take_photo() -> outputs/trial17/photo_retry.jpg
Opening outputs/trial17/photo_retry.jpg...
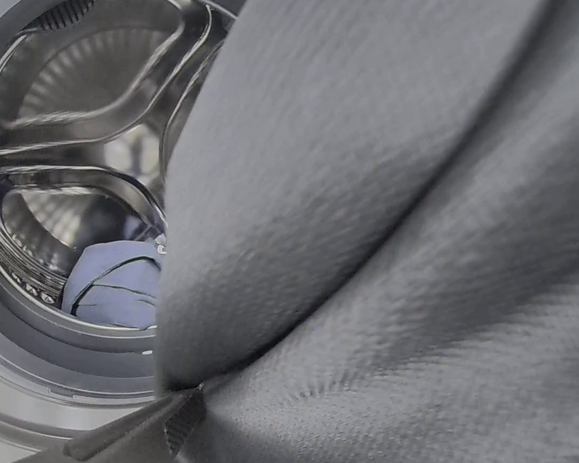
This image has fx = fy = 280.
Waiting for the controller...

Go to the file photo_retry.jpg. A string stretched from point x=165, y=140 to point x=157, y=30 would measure 17.5 centimetres.
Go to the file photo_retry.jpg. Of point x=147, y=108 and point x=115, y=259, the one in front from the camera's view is point x=115, y=259.
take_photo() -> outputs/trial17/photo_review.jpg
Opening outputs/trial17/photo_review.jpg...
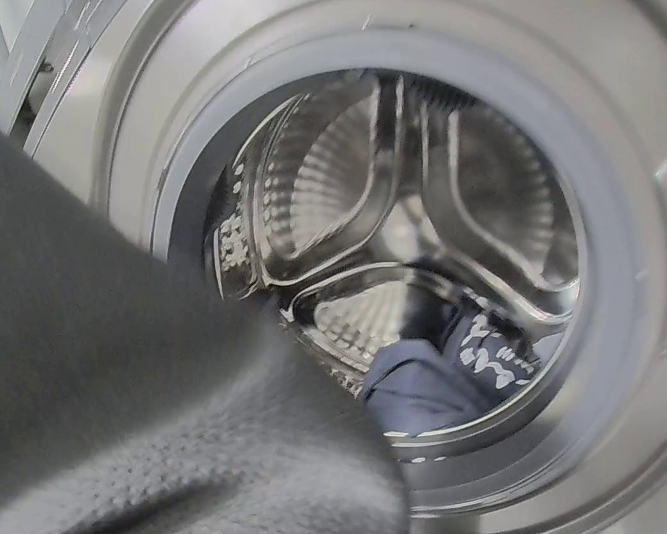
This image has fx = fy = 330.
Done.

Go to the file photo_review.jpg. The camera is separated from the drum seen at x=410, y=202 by 44.2 centimetres.
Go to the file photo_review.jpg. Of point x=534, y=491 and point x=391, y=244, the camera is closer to point x=534, y=491.
